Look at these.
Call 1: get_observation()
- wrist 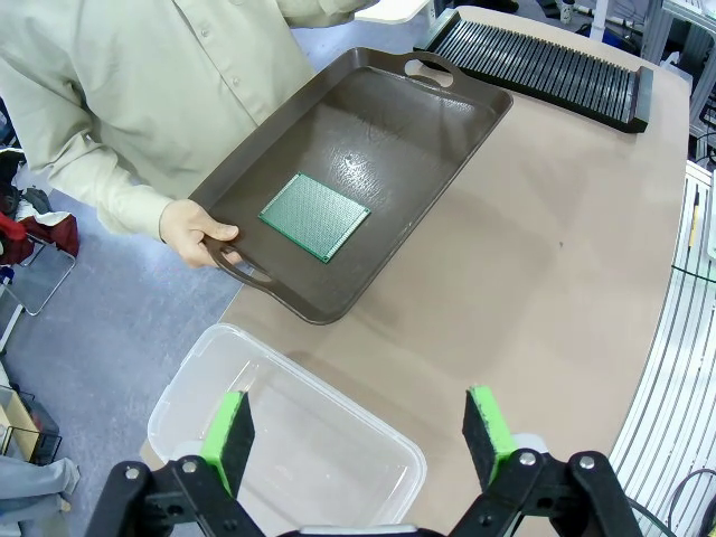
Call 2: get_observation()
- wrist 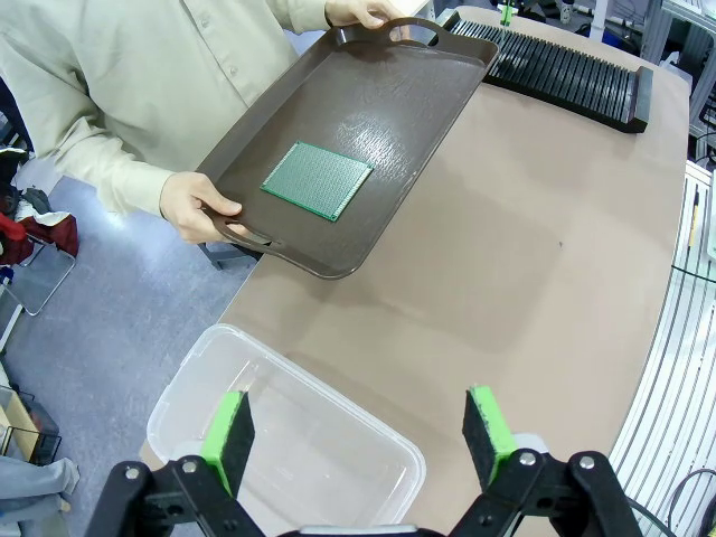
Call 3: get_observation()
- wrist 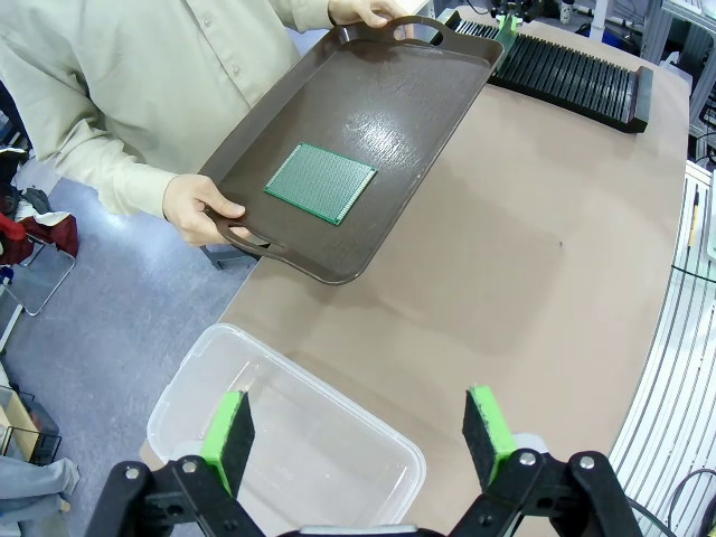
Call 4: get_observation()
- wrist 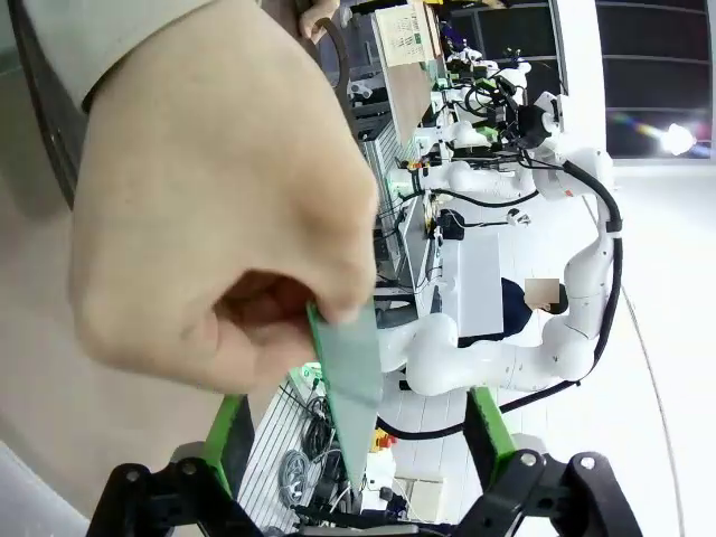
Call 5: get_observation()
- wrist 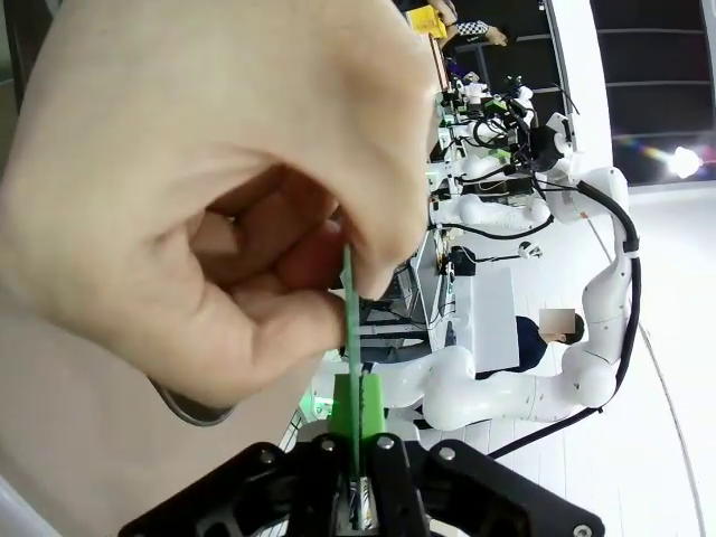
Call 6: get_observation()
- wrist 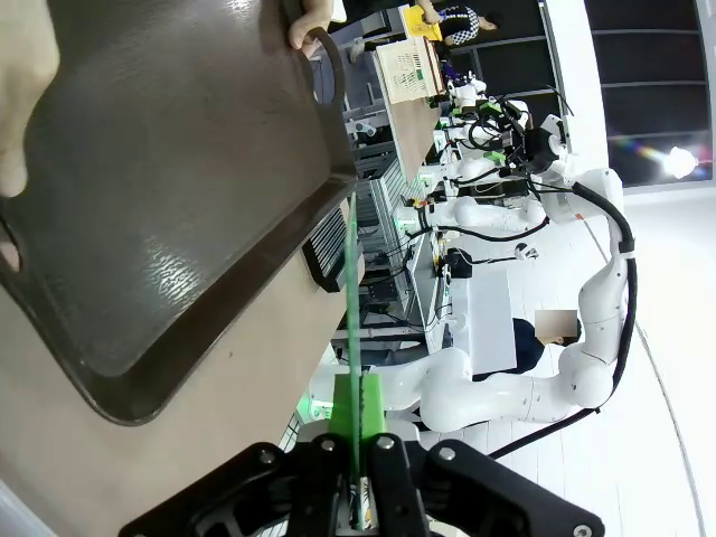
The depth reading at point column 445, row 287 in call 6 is 2.65 m.
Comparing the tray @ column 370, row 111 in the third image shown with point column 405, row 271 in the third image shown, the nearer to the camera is the tray @ column 370, row 111 in the third image shown.
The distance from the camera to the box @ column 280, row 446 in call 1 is 0.52 m.
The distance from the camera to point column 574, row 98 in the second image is 0.62 m.
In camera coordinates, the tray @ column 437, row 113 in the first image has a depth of 0.49 m.
